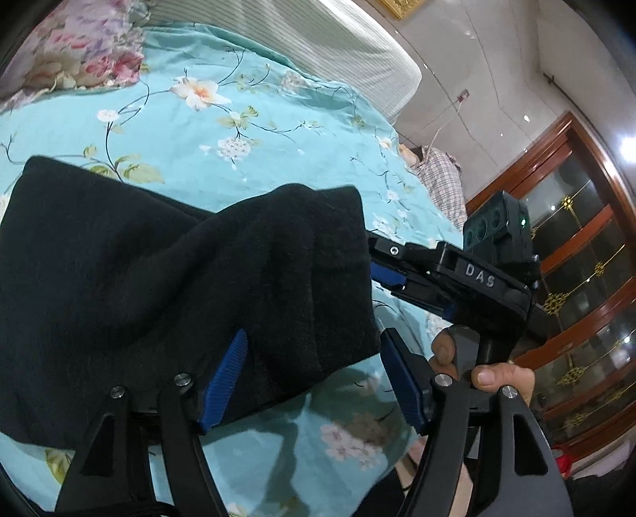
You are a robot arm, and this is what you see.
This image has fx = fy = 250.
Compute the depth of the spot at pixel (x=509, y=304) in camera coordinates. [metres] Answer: Roughly 0.104 m.
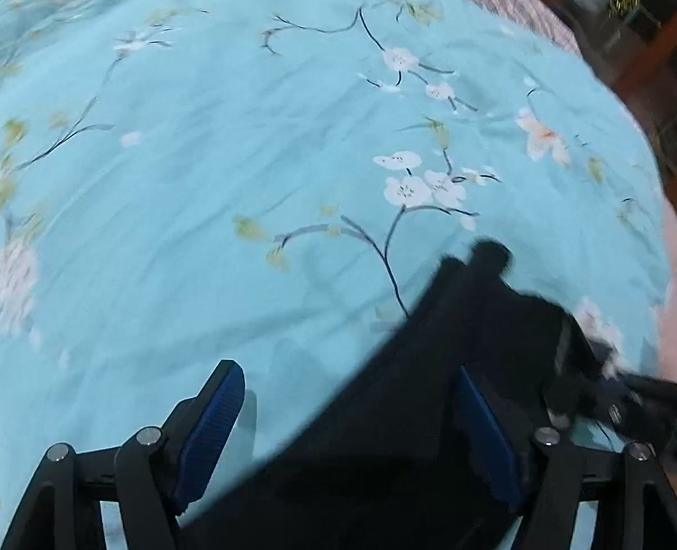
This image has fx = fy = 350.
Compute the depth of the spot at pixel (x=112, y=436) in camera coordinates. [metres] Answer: Roughly 0.124 m.
